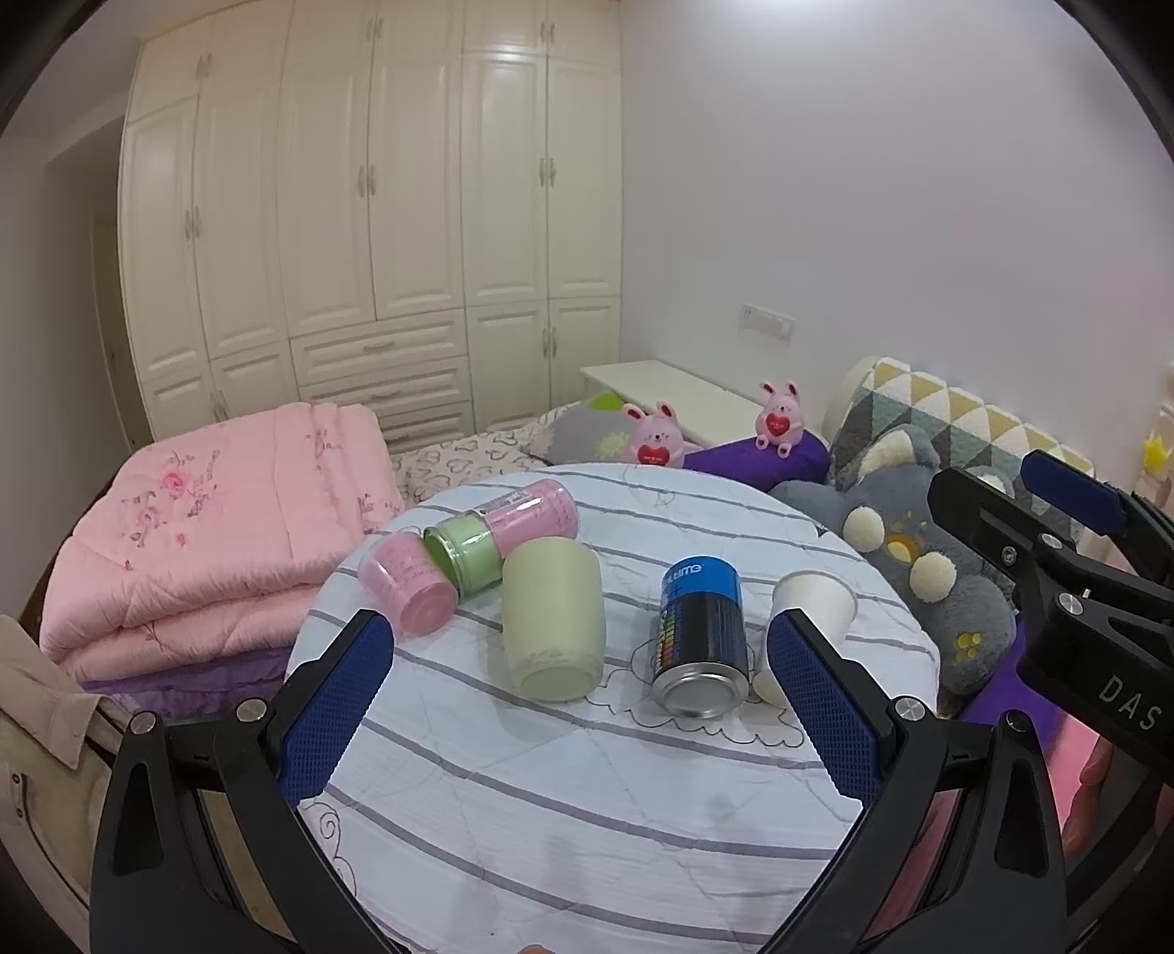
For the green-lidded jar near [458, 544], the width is 5 cm.
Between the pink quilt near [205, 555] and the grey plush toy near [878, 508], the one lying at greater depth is the grey plush toy.
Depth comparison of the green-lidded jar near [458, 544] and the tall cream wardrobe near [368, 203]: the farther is the tall cream wardrobe.
